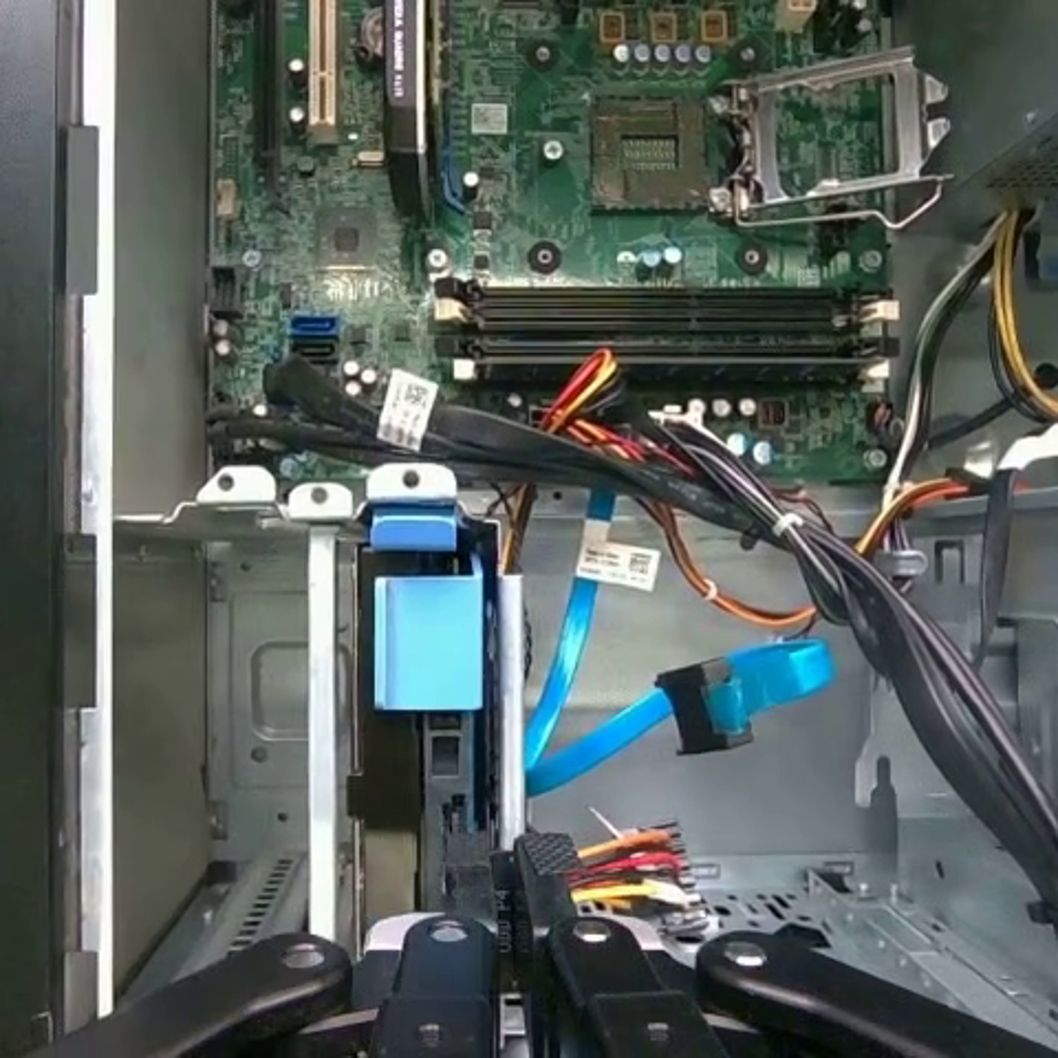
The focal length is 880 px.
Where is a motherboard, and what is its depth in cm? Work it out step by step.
Position in the image: (477, 192)
Opposite edges: (212, 240), (887, 240)
Size in the image = 887 - 212 = 675 px
Real size ≈ 24.3 cm
Depth = focal length · real size / size in the image = 880 · 24.3 / 675 = 31.7 cm
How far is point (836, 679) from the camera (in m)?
0.328
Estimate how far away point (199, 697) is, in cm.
30.9
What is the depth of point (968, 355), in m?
0.322
